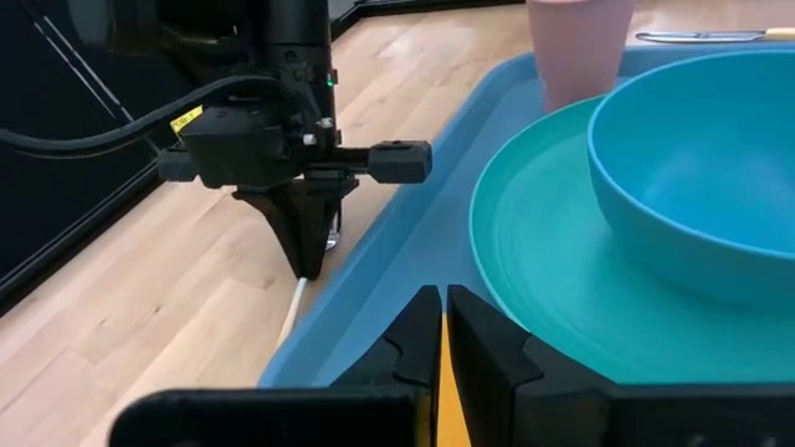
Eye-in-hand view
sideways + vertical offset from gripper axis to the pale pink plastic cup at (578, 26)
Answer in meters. 0.115 meters to the right / 0.093 meters up.
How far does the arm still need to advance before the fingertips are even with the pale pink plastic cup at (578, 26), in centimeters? 21.8 centimeters.
